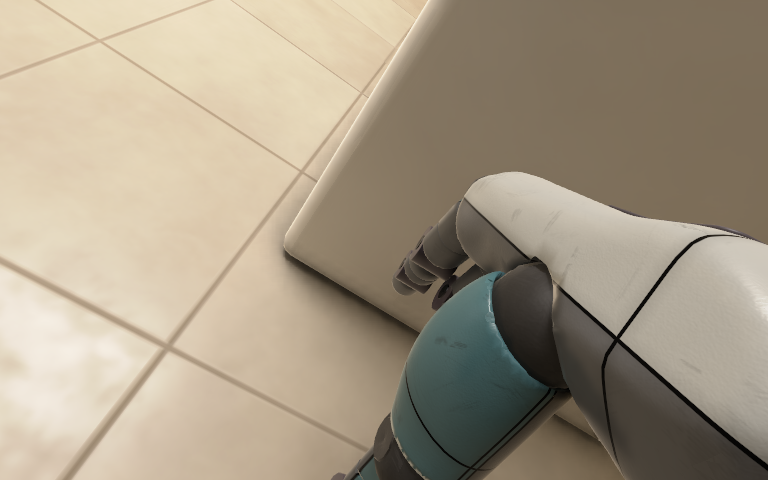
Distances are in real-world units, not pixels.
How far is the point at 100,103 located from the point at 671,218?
59.0cm

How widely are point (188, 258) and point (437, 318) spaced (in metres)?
0.372

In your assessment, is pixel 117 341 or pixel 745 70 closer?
pixel 745 70

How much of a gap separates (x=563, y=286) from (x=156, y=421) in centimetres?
34.7

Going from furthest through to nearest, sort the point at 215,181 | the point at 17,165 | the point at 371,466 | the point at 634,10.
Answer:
the point at 215,181
the point at 17,165
the point at 634,10
the point at 371,466

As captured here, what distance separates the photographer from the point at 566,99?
0.285m

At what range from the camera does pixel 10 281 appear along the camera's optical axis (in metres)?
0.323

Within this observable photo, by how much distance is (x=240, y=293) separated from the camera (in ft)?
1.377

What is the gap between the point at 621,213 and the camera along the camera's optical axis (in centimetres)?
9.4

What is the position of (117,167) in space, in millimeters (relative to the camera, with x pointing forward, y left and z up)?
(429, 283, 77)

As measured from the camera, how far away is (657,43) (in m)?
0.251

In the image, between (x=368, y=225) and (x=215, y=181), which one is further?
(x=215, y=181)

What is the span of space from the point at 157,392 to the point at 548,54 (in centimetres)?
39.1

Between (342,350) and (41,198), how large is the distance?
321 millimetres

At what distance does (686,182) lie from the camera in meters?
0.302

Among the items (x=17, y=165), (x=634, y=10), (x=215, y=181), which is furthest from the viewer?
(x=215, y=181)

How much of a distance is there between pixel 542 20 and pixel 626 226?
0.228 m

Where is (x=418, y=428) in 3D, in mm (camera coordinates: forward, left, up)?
(105, -9, -49)

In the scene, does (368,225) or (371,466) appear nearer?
(371,466)

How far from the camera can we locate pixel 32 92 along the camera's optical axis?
428mm

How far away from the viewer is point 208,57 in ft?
2.009

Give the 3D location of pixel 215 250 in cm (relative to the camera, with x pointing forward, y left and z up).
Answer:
(43.3, 18.0, -1.1)

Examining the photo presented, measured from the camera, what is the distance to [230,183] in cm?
49.6
